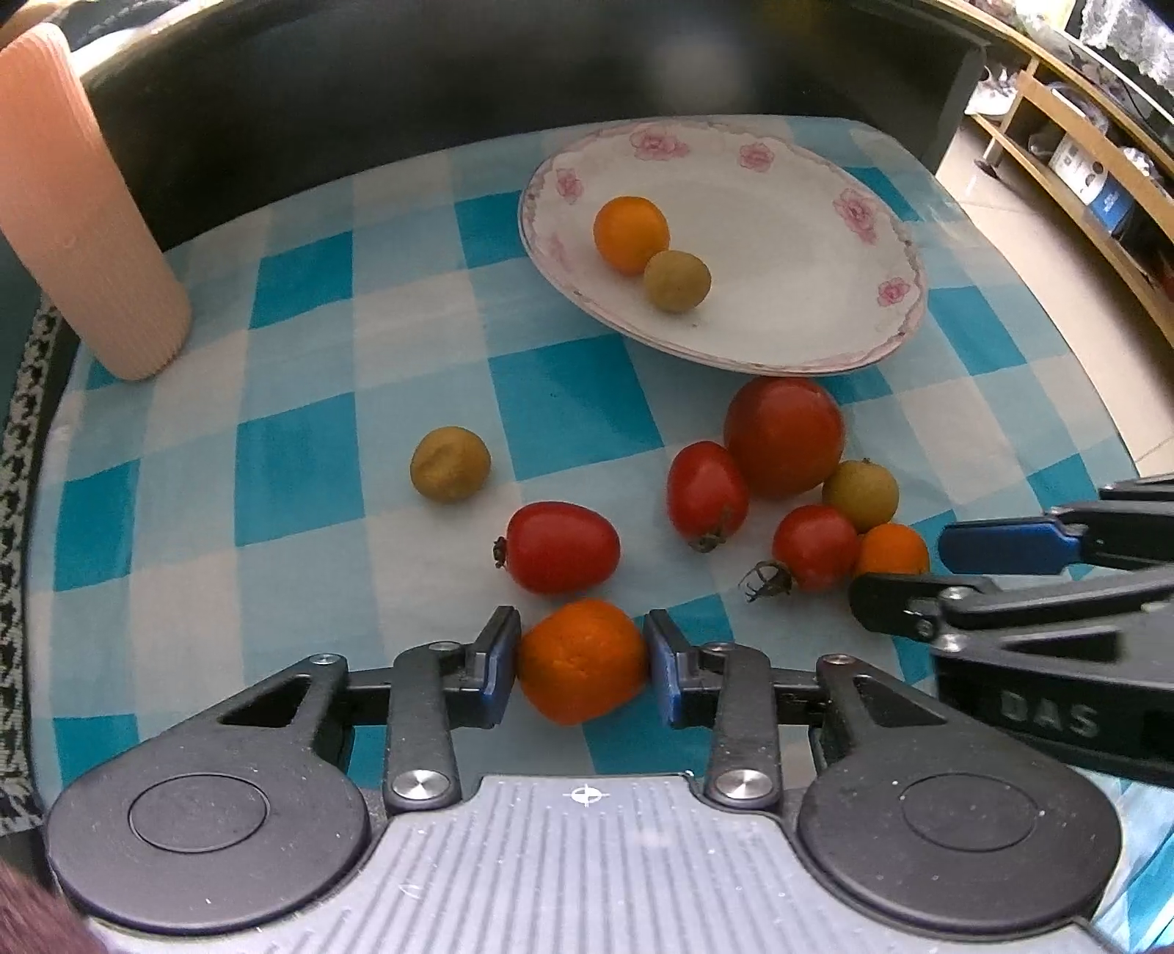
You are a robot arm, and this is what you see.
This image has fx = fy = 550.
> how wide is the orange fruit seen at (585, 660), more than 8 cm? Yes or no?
no
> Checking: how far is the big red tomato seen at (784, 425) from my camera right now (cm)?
17.0 cm
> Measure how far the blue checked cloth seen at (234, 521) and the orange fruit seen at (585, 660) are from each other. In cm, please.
14.9 cm
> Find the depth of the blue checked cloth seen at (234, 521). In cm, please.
18.2 cm
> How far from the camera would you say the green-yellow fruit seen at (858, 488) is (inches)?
6.8 in
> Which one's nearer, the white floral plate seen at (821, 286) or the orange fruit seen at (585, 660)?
the orange fruit
